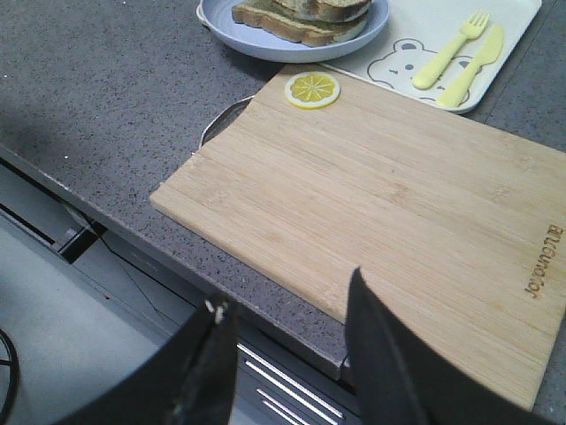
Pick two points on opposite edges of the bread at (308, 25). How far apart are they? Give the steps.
Actual size ≈ 15.7 cm
Endpoints: (232, 15), (360, 32)
Size in the image = √((360 − 232)² + (32 − 15)²) = 129 px
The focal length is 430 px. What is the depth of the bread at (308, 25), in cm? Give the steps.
Distance = focal length × actual size ÷ size in the image = 430 × 15.7 ÷ 129 = 52.3 cm
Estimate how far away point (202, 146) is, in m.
0.44
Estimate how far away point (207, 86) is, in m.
0.51
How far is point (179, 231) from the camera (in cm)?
38.8
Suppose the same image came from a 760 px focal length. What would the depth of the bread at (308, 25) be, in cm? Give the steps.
Distance = focal length × actual size ÷ size in the image = 760 × 15.7 ÷ 129 = 92.5 cm
